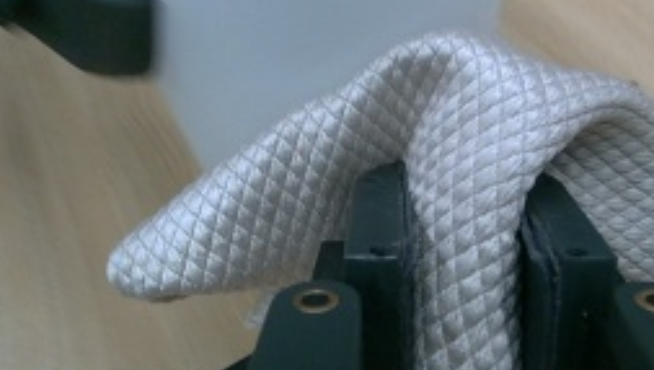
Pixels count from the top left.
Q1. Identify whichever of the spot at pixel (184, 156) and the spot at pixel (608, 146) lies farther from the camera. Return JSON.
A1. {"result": "spot at pixel (184, 156)"}

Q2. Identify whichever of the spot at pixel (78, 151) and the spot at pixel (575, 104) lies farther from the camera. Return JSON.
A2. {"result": "spot at pixel (78, 151)"}

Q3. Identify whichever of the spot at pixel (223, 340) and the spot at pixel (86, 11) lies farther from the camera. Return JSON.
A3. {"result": "spot at pixel (223, 340)"}

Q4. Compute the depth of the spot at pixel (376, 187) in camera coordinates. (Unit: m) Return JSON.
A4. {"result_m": 0.091}

